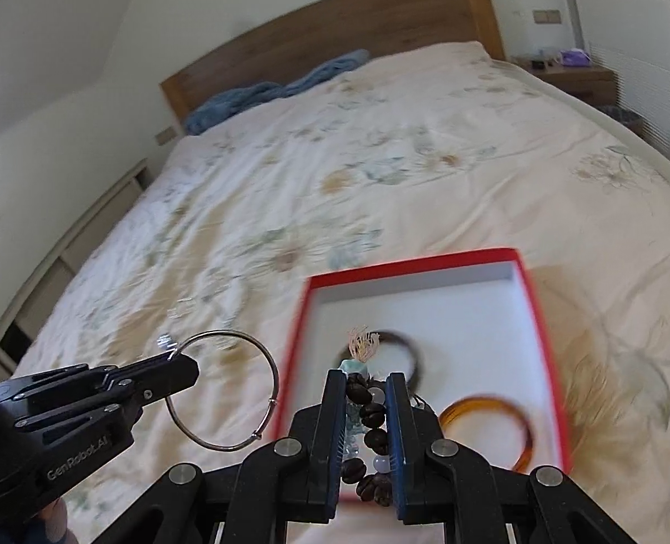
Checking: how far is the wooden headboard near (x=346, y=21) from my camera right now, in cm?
About 139.0 cm
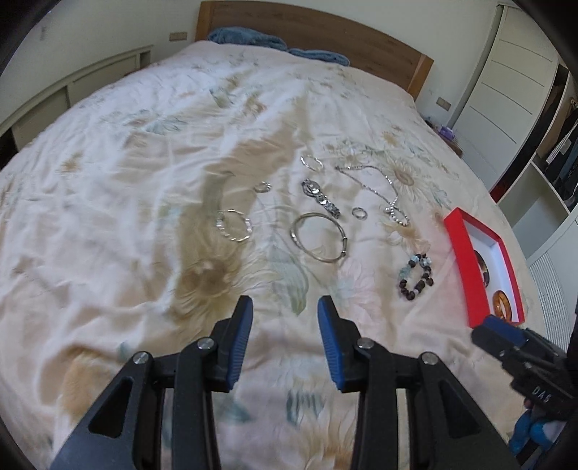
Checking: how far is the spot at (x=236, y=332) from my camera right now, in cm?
About 8.8 cm
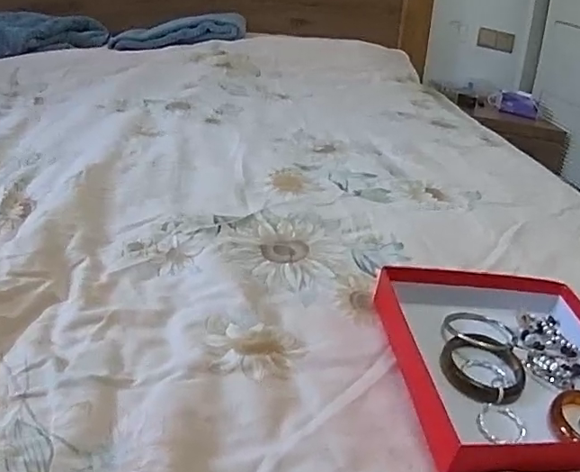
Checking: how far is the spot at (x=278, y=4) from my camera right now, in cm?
About 185.4 cm
